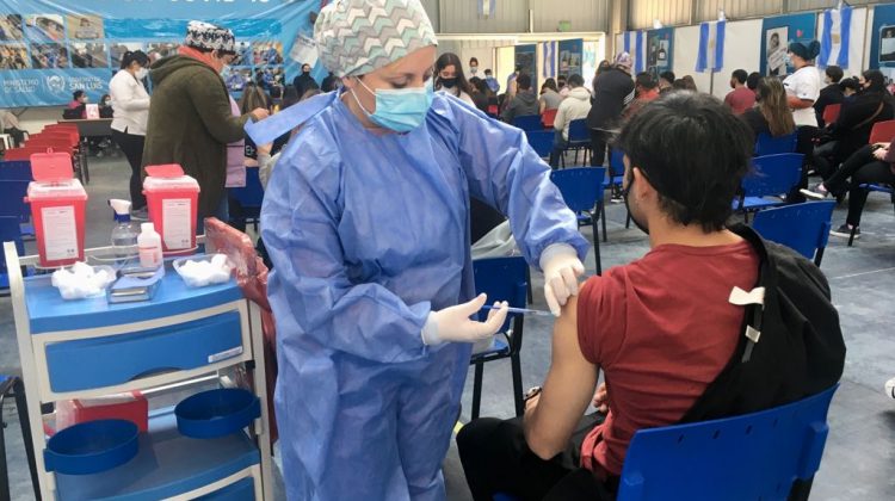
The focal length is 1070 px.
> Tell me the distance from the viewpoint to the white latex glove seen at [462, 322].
2.02 m
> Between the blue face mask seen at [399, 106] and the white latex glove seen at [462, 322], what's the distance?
0.48 m
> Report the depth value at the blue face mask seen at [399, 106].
2.20 m
